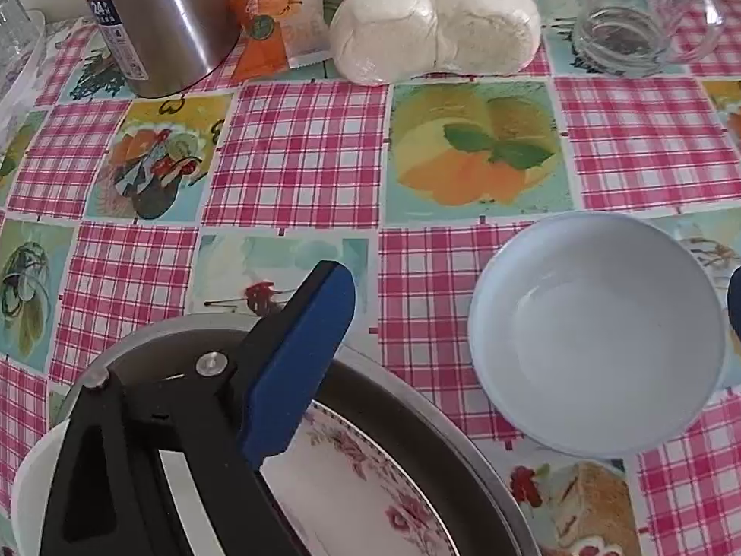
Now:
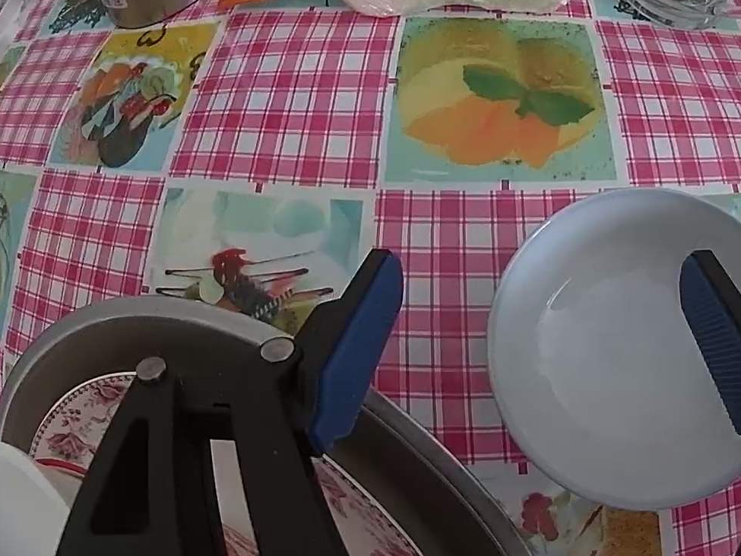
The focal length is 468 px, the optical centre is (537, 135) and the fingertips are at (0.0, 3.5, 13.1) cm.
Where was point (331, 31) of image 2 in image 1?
[332, 100]
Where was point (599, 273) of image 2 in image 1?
[556, 282]
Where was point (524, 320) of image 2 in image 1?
[497, 324]
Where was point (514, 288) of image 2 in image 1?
[486, 299]
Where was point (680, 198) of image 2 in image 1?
[623, 220]
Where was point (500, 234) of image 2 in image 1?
[480, 259]
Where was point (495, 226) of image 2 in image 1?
[476, 253]
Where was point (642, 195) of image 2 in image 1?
[586, 218]
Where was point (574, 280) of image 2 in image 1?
[537, 289]
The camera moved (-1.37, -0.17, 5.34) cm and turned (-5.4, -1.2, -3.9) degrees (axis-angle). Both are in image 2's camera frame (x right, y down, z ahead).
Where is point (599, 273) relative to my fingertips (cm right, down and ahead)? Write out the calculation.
Same point in image 1: (556, 282)
Lens distortion: small
Corrected for the turn = (556, 282) rotated by (5.4, 1.2, 3.9) degrees = (557, 236)
Disparity in x = 557 - 599 = -42 px
Pixels from centre = 557 - 537 = 20 px
Depth = (focal length * move right - pixels from centre * move ahead) / disparity = (468 * (-1.37) - 20 * 5.34) / (-42) = (-641.16 - 106.8) / (-42) = -747.96 / (-42) = 17.8 cm
Right of the camera ~ 2.4 cm
Down from the camera ~ 5.5 cm
From the fingertips = (right, down, depth) - fingertips = (2.4, 5.5, 17.8) - (0.0, 3.5, 13.1) = (2.4, 2.0, 4.7) cm
Between the fingers? no
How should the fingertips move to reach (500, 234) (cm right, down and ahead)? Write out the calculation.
Same point in image 1: (480, 259)
Lens distortion: too large to triangulate
Depth by eye ~ 21.0 cm
Right of the camera = (x - centre x) * depth / focal length = (500 - 537) * 21.0 / 468 = -1.7 cm
Down from the camera = (y - centre y) * depth / focal length = (234 - 135) * 21.0 / 468 = 4.4 cm
From the fingertips = (right, down, depth) - fingertips = (-1.7, 4.4, 21.0) - (0.0, 3.5, 13.1) = (-1.7, 0.9, 7.9) cm
Between the fingers? no
